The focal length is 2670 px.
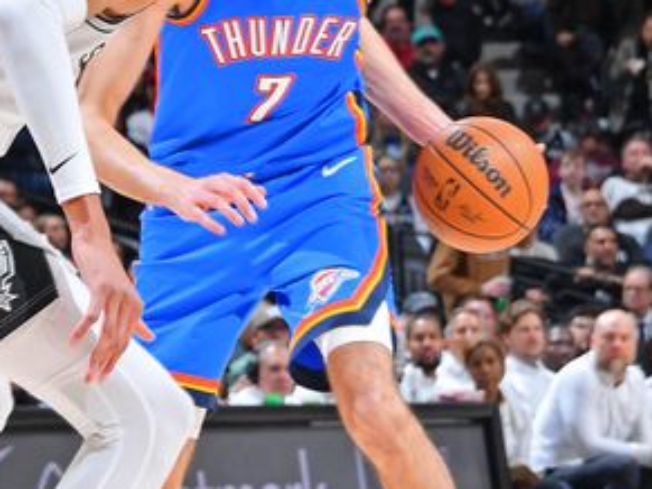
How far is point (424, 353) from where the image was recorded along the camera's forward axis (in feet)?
44.2

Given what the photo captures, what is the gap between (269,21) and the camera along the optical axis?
6.38 meters

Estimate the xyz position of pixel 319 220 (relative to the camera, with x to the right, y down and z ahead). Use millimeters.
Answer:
(-16, -55, 6306)

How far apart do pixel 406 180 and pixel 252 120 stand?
11.1m

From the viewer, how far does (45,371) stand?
4947 millimetres

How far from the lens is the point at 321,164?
250 inches

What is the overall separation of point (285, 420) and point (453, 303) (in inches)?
160

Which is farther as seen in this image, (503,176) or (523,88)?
(523,88)

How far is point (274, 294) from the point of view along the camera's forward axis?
638 cm

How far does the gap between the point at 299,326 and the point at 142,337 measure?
37 cm

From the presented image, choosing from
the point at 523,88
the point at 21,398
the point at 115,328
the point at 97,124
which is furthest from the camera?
the point at 523,88

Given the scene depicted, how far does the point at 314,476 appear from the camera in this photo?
12.1 meters

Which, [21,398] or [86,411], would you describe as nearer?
[86,411]

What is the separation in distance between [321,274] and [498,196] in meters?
0.61

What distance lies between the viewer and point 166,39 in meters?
6.46

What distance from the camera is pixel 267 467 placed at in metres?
11.8

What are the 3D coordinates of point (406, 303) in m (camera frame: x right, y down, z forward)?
(0.46, 0.34, 15.47)

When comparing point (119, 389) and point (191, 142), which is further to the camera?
point (191, 142)

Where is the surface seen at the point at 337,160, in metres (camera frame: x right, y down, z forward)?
(0.03, -0.20, 6.36)

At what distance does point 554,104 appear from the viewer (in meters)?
19.8

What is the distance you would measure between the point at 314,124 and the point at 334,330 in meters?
0.52

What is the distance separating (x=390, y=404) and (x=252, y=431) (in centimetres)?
569

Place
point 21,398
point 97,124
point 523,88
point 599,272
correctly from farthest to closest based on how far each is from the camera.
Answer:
point 523,88
point 599,272
point 21,398
point 97,124
